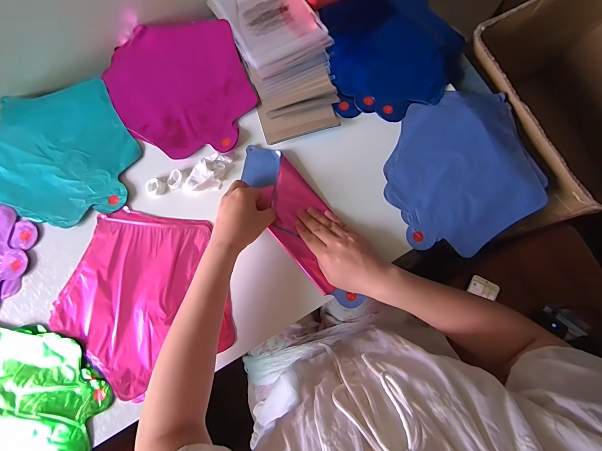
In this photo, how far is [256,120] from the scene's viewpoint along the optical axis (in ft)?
1.528

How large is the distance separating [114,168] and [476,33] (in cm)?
65.4

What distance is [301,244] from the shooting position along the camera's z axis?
1.408 ft

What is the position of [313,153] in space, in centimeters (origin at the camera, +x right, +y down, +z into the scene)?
(1.9, -11.3, 45.8)

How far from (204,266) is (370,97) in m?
0.360

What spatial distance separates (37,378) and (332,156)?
20.47 inches

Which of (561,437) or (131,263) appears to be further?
(131,263)

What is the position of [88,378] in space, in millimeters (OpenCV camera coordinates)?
(-290, 208, 402)

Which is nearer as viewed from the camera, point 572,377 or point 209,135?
point 572,377

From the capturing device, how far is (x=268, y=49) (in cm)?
46.4

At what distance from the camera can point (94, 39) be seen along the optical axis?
21.47 inches

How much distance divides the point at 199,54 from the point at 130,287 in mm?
382

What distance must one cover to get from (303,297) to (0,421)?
0.438 m

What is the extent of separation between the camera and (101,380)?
0.403 meters

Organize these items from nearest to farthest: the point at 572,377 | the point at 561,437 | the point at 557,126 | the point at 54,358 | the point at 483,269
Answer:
1. the point at 561,437
2. the point at 572,377
3. the point at 54,358
4. the point at 483,269
5. the point at 557,126

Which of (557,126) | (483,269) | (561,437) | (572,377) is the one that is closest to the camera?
(561,437)

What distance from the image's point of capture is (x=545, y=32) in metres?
0.875

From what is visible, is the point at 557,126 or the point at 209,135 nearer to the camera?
the point at 209,135

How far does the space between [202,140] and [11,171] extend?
30.3cm

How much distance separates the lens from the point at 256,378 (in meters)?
0.563

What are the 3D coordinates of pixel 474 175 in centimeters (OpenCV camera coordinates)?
(26.7, -7.8, 45.5)

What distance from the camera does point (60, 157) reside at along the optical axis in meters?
0.462

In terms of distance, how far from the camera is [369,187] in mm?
450
